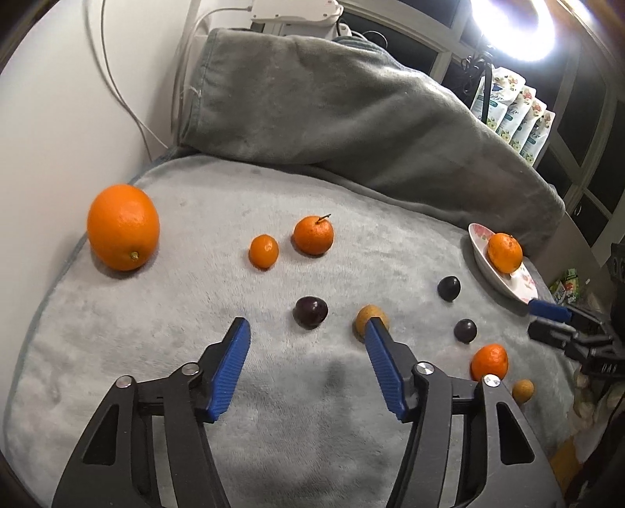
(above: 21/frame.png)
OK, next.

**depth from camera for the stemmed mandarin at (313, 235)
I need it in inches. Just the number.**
8.3

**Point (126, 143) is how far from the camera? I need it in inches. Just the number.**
7.7

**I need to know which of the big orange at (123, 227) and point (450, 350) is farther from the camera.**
point (450, 350)

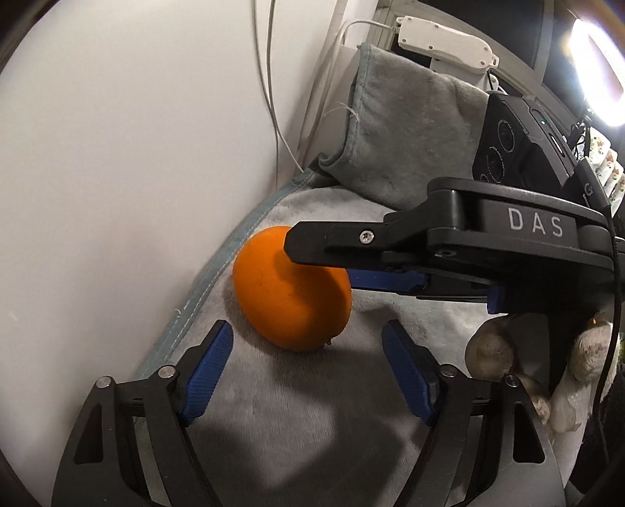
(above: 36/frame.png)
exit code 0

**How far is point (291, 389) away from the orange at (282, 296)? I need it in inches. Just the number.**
2.1

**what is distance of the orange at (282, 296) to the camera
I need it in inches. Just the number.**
4.2

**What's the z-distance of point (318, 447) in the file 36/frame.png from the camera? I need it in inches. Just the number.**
3.7

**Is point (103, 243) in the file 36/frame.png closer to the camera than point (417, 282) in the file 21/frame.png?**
Yes.

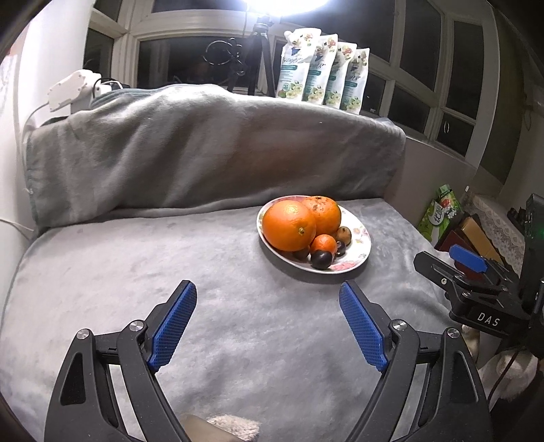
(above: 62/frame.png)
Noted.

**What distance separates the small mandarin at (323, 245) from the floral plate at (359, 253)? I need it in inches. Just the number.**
2.5

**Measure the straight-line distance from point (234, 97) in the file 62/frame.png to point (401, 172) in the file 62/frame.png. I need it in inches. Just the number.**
18.7

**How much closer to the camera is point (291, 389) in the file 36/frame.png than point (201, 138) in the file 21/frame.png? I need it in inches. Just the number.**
5.7

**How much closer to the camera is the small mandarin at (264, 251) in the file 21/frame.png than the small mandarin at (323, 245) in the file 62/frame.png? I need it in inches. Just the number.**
3.0

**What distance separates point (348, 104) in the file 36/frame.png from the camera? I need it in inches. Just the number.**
8.2

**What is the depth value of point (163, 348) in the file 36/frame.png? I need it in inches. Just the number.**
4.4

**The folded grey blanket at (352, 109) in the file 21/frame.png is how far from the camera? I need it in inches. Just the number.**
10.3

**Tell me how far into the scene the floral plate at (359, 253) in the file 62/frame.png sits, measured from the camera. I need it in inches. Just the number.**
11.0

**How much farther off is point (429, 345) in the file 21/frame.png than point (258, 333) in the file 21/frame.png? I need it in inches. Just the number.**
1.1

